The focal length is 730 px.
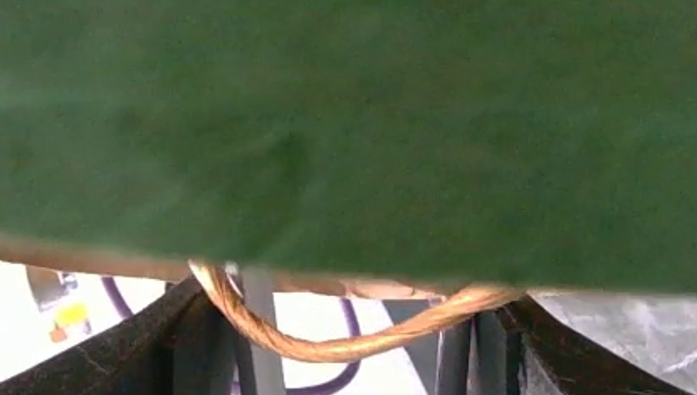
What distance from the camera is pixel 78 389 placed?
84 mm

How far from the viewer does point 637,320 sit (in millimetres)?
224

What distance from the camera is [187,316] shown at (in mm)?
111

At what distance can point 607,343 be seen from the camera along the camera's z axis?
24.1cm
